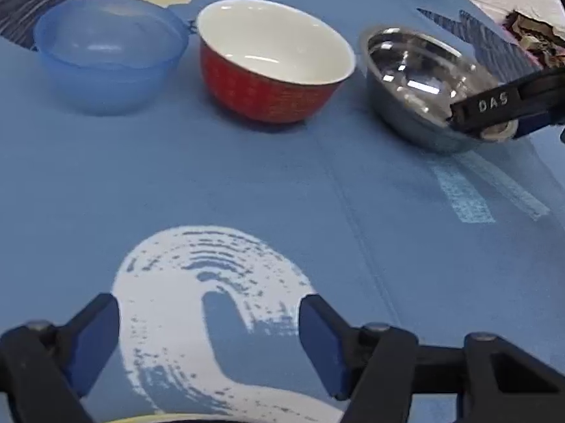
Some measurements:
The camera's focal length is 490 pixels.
the red bowl seen at (259, 37) width estimate: 9.0 centimetres.
the steel bowl seen at (414, 75)–the blue plastic bowl seen at (107, 52) distance: 25.8 centimetres.
